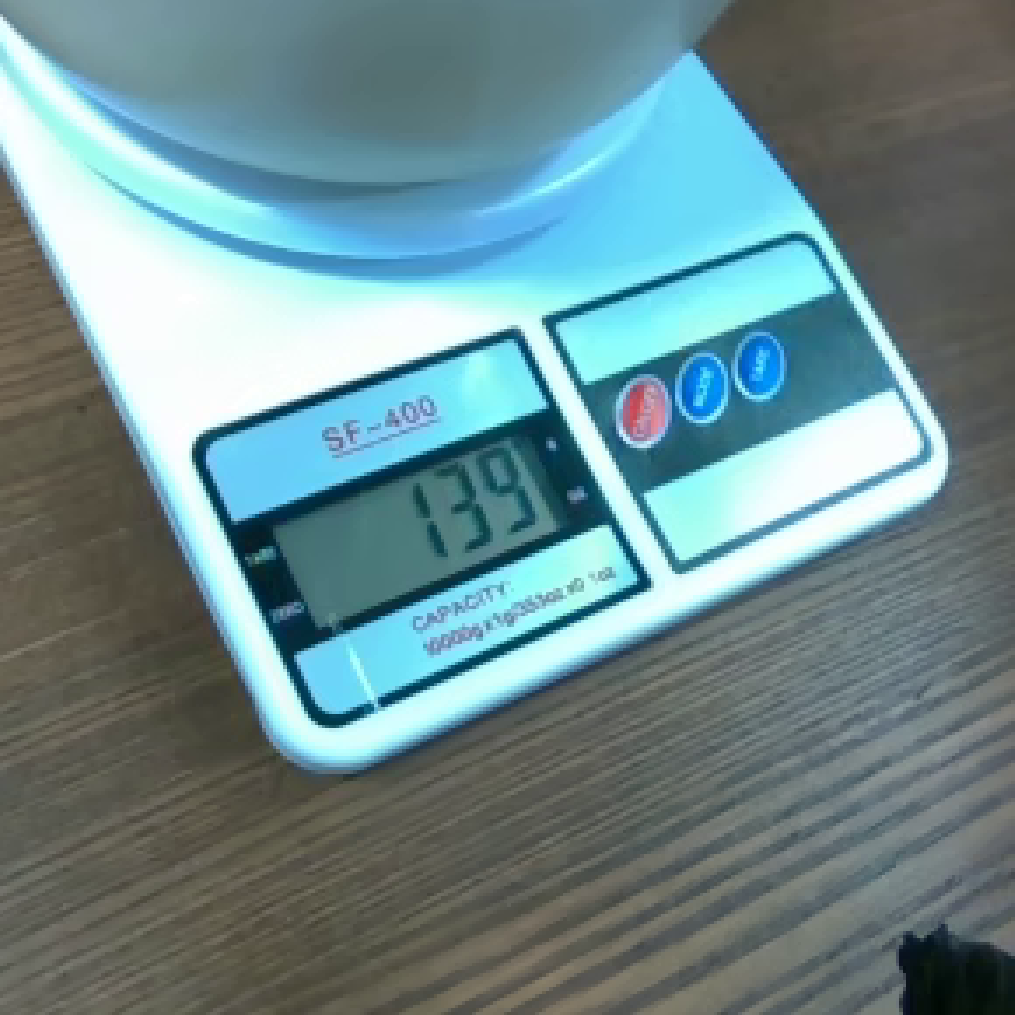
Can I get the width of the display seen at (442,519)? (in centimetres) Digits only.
2
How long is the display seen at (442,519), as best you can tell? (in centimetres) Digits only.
5
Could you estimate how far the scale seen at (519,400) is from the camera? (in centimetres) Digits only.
21
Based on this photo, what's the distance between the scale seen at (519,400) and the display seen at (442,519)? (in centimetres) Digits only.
3
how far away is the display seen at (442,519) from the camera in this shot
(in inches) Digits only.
8
